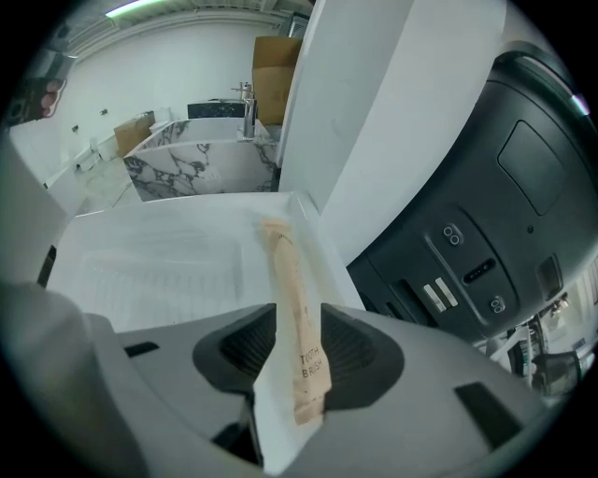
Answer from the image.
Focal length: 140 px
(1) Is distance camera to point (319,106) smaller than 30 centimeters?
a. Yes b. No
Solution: a.
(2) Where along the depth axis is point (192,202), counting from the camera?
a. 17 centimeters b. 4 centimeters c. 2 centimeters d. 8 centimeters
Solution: a.
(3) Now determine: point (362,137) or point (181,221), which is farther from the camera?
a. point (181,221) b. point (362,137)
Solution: a.
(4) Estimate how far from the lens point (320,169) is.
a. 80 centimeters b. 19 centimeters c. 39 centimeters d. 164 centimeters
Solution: b.
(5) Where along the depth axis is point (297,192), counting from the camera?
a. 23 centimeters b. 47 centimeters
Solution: a.
